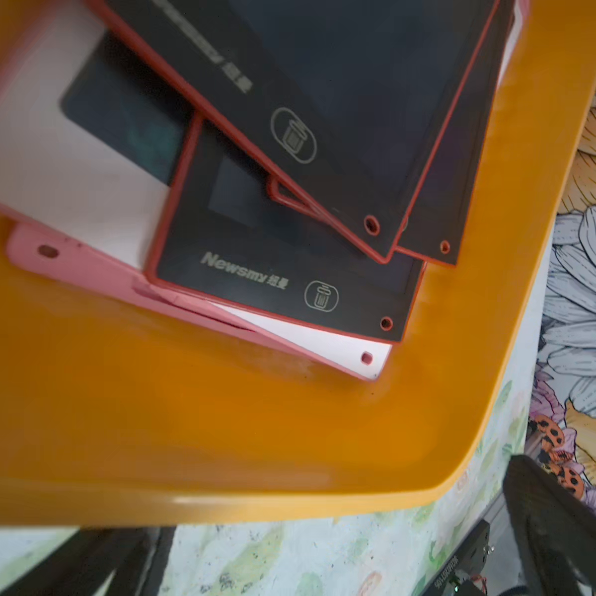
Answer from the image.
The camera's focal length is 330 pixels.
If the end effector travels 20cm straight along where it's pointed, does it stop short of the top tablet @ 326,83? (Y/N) N.
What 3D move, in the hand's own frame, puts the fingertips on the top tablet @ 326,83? Left: 0.8cm, then up: 9.6cm, then forward: 8.8cm.
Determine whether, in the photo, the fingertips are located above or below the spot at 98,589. Above.
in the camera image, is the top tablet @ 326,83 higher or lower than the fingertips Higher.
